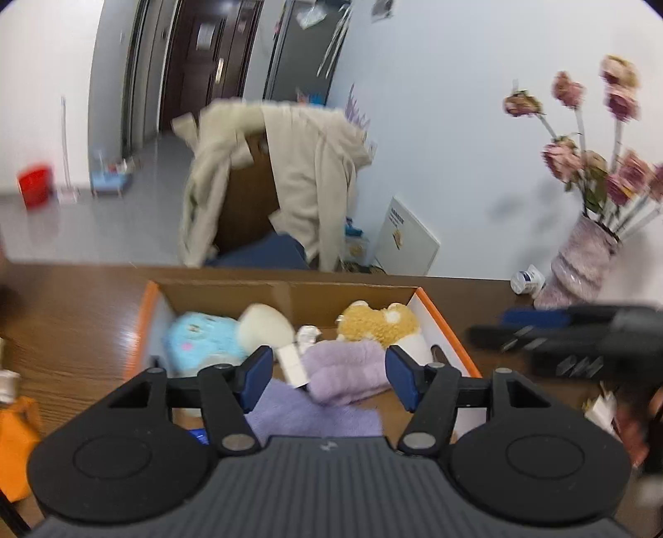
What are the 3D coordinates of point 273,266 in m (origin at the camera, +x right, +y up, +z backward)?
(-0.147, 0.025, -0.792)

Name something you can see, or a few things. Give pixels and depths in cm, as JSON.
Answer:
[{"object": "tan bear plush", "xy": [377, 323], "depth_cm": 35.0}, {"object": "folded lilac towel", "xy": [348, 368], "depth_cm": 29.2}, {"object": "light-blue plush", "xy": [199, 339], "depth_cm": 28.3}, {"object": "flatter purple cloth", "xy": [307, 410], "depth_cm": 25.7}, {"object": "cream round plush", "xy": [265, 327], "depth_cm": 31.2}, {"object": "counter", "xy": [83, 315], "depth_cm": 29.7}]

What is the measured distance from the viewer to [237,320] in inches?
13.46

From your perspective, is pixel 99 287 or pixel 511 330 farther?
pixel 99 287

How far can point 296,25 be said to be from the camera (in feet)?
6.296

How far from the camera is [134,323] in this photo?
0.316 m

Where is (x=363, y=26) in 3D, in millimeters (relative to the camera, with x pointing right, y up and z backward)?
(235, 1817, -1696)

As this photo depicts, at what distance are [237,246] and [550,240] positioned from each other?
35.05 inches

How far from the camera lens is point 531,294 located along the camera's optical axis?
23.76 inches

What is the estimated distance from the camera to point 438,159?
107.8 cm

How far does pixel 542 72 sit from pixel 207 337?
3.260 ft

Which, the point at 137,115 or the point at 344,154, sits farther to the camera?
the point at 137,115

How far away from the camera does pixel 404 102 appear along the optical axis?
1.284m

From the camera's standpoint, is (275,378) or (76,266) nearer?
(275,378)

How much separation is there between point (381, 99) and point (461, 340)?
152.6cm

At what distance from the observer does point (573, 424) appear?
0.051m

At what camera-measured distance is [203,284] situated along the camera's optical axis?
308 millimetres

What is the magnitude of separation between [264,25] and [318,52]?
1.757 metres
